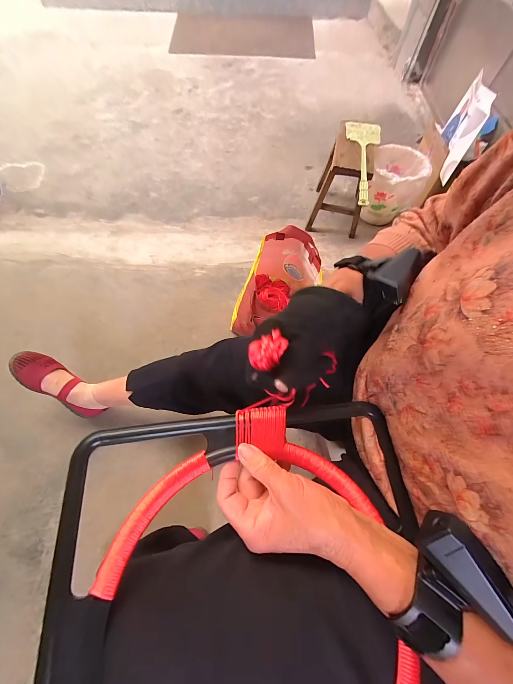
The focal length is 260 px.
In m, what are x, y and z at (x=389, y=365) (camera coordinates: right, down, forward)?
(0.133, 0.024, 0.264)

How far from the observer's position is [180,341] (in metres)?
0.892

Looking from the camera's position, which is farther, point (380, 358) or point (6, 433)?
point (6, 433)

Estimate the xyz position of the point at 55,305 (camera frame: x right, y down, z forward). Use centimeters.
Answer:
(-74.8, -13.6, 98.4)

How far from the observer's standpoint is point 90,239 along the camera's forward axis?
113.1 cm

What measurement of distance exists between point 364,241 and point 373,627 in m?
1.137

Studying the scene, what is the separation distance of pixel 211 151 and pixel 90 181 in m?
0.607

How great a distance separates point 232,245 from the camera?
43.81 inches

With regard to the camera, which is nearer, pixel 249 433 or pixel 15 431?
pixel 249 433

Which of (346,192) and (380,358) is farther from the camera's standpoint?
(346,192)

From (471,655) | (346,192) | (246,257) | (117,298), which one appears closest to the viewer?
(471,655)

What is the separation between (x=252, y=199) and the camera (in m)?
1.226

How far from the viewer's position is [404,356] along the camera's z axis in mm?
245

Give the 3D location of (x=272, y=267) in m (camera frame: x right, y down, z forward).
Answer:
(0.049, -0.231, 0.817)

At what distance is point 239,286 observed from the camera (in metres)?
1.008

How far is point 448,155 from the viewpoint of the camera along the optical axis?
930 millimetres

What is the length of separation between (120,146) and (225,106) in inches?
26.21

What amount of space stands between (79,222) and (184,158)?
0.612 meters

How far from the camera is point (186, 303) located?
963mm

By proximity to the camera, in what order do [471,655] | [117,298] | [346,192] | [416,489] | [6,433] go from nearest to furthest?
1. [471,655]
2. [416,489]
3. [6,433]
4. [117,298]
5. [346,192]

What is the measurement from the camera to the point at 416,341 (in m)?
0.232

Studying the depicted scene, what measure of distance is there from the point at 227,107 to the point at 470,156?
1.337 meters

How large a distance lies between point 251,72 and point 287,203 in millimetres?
1023
